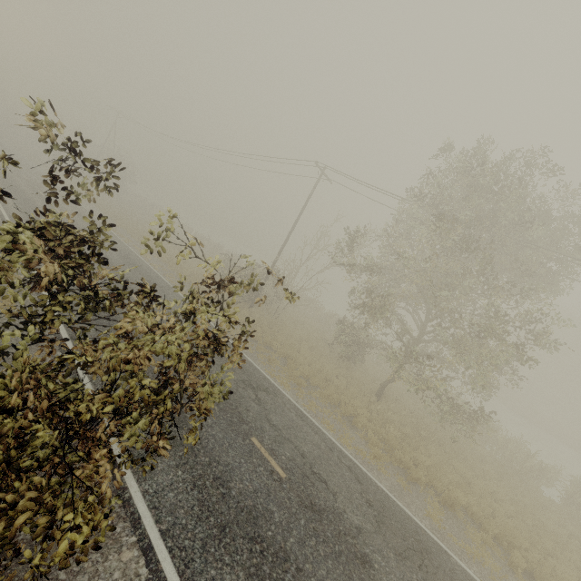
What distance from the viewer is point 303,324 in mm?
26234

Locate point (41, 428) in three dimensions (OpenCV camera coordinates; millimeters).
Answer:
(-3002, 1668, 3500)

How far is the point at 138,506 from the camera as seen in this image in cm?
583

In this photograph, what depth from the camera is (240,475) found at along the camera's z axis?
7527 millimetres

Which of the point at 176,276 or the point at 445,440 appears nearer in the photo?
the point at 445,440

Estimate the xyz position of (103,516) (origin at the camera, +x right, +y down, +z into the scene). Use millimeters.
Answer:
(-2068, 2511, 3221)

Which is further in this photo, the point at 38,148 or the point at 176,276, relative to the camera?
the point at 38,148

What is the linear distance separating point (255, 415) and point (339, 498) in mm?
3598

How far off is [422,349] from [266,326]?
34.0ft

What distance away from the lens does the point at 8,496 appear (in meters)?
3.12

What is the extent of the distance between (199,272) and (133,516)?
2197 centimetres

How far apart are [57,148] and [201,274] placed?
21.1m

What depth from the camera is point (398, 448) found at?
13.1 metres

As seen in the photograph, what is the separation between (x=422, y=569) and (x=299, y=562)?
3758mm

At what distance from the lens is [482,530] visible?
1049 cm

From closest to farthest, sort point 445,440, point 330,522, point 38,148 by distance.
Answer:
1. point 330,522
2. point 445,440
3. point 38,148

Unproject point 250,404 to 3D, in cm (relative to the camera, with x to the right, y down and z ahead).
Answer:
(-148, 417, 1064)

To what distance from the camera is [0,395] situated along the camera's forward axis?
8.30 ft

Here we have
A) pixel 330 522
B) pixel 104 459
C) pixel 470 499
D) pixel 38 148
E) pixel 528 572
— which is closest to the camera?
pixel 104 459

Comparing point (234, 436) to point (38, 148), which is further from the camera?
point (38, 148)

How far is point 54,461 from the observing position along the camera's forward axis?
3.78 meters

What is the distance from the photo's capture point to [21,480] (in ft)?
12.3
